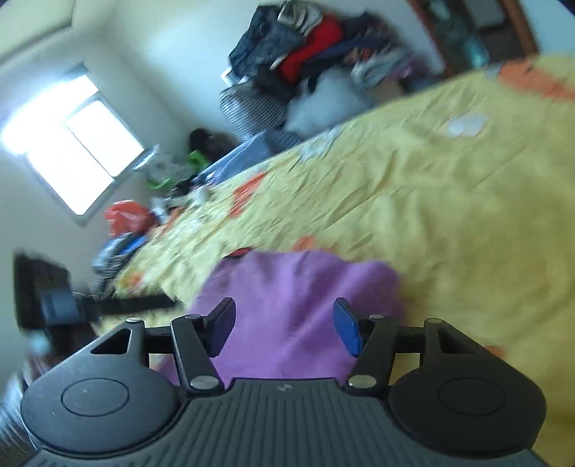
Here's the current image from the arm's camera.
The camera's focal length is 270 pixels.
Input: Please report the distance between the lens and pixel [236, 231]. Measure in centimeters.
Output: That's 46 cm.
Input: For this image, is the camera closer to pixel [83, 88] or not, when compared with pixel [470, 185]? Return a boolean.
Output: False
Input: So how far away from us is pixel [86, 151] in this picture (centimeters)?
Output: 197 cm, roughly.
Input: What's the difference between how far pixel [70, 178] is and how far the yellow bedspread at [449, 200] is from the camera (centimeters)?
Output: 163 cm farther.
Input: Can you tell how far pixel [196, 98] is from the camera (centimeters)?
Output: 253 cm.
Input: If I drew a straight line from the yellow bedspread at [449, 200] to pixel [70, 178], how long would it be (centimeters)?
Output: The distance is about 271 cm.
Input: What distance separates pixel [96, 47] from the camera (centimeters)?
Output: Roughly 198 cm from the viewpoint.
